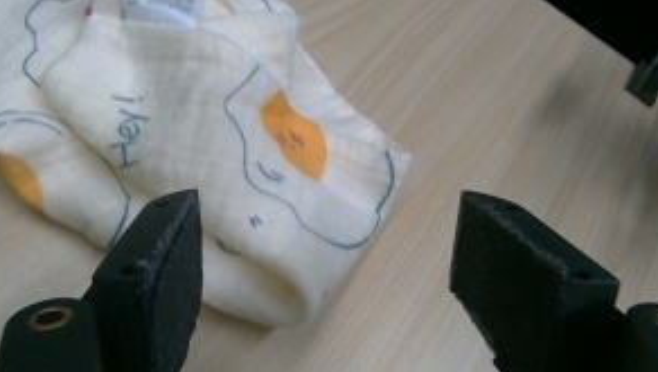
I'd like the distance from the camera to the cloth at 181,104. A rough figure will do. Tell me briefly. 17 cm.
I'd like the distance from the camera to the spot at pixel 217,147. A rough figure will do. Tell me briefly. 16 cm.
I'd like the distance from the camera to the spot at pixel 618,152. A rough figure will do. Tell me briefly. 31 cm.
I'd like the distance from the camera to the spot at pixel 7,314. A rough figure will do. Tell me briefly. 14 cm.
